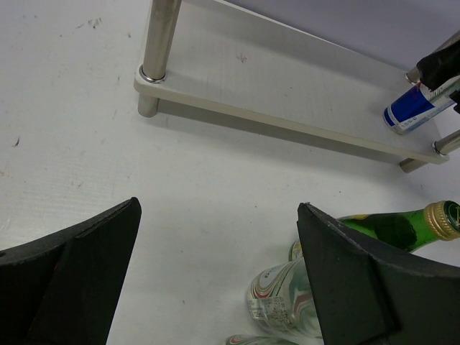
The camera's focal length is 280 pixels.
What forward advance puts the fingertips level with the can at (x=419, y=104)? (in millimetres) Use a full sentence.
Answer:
Along the gripper's pointing direction, the can at (x=419, y=104) lies ahead of the fingertips by 245 mm.
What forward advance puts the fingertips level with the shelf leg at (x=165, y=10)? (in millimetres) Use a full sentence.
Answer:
Along the gripper's pointing direction, the shelf leg at (x=165, y=10) lies ahead of the fingertips by 182 mm.
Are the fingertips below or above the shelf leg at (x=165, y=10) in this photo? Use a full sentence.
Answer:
The fingertips appear below the shelf leg at (x=165, y=10) in the photo.
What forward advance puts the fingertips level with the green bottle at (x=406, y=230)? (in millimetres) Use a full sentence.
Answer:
Along the gripper's pointing direction, the green bottle at (x=406, y=230) lies ahead of the fingertips by 29 mm.
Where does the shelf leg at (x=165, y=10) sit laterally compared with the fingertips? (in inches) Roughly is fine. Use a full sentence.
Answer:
For the fingers to line up with the shelf leg at (x=165, y=10), the hand should shift 2 in to the left.
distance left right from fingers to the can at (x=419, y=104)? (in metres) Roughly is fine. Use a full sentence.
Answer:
For the fingers to line up with the can at (x=419, y=104), the hand should shift 0.27 m to the right.
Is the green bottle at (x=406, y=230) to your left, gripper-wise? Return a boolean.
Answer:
False
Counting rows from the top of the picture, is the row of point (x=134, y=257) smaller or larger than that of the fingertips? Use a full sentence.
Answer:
The row number is larger for point (x=134, y=257).
